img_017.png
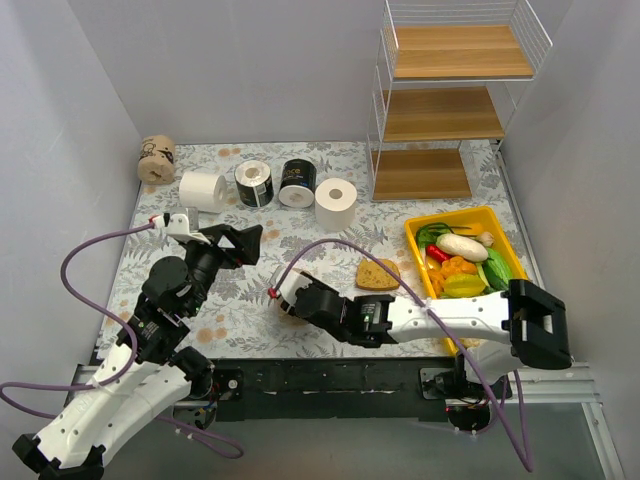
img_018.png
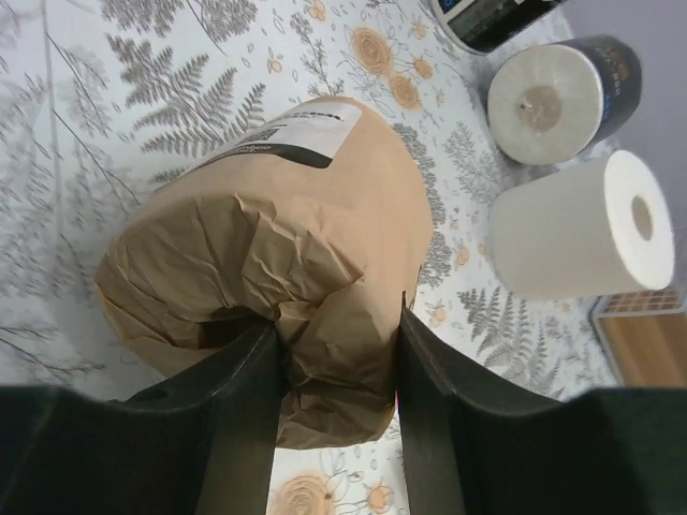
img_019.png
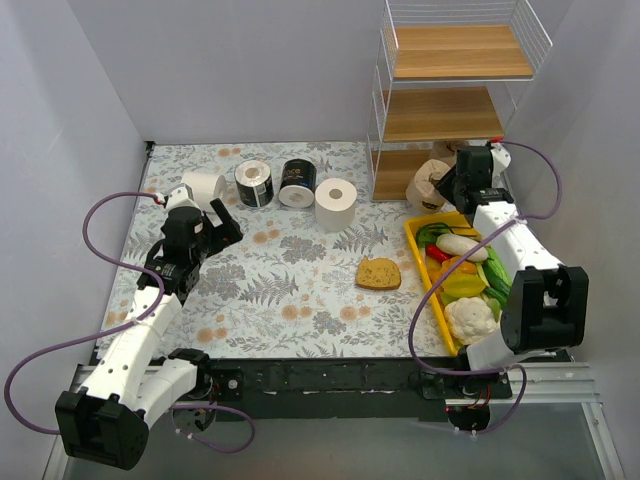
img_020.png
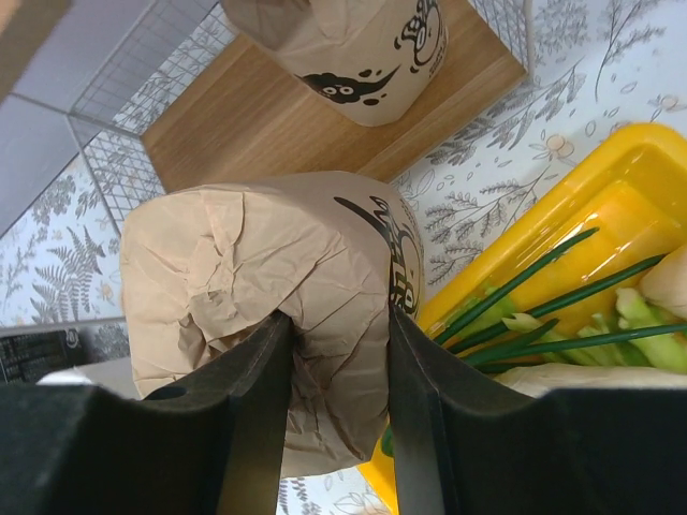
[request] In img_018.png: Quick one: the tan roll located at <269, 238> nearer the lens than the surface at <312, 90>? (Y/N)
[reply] Y
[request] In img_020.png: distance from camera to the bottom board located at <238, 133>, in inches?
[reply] 14.2 inches
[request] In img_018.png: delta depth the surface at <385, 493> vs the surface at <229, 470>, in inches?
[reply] 8.0 inches
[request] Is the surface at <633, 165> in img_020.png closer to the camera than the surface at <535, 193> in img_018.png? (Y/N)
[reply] Y
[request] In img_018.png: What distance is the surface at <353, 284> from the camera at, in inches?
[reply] 4.3 inches
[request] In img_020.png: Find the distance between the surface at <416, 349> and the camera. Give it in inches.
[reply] 4.0 inches
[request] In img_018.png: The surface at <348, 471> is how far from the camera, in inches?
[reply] 10.1 inches
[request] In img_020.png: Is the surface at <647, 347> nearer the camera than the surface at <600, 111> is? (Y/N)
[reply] Y
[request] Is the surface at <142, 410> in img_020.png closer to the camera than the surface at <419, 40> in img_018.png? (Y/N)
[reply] Y
